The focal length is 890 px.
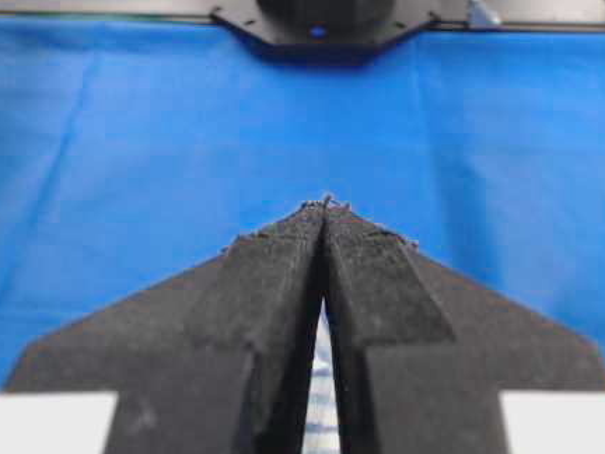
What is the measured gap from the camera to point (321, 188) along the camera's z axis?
62.8cm

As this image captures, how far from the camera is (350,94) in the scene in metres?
0.717

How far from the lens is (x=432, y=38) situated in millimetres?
778

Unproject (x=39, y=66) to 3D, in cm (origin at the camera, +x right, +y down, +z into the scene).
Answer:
(-21.9, -13.4, 74.3)

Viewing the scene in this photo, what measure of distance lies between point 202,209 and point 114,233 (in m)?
0.062

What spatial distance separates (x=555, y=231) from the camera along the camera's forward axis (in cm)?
59.6

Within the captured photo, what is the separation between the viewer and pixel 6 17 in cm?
78.9

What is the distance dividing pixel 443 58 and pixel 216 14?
0.664 feet

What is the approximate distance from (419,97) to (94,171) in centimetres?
26.3

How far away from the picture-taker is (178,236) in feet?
1.941

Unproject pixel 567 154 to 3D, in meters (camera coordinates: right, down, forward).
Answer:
(0.198, -0.054, 0.662)

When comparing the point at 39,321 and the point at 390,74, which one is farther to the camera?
the point at 390,74

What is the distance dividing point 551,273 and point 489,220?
0.199 ft

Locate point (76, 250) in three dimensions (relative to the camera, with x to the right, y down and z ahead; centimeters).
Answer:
(-14.6, 1.5, 57.7)

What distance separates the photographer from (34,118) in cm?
69.1

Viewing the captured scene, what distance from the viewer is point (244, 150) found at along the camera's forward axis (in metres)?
0.663

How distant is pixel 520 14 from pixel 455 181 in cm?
25.8

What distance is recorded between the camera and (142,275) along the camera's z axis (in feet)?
1.834
